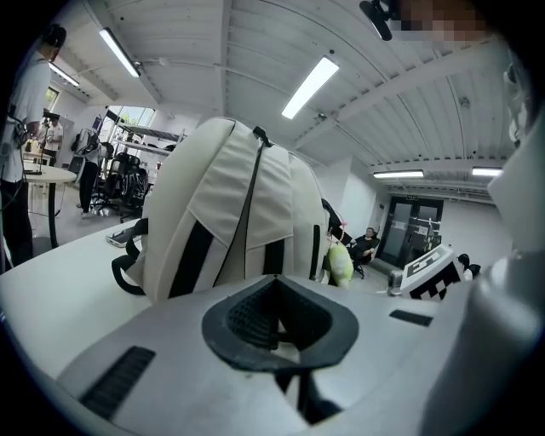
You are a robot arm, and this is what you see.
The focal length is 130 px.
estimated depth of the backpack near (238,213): 161 mm
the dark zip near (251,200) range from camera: 175 mm
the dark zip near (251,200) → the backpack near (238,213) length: 26 mm
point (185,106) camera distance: 2243 mm
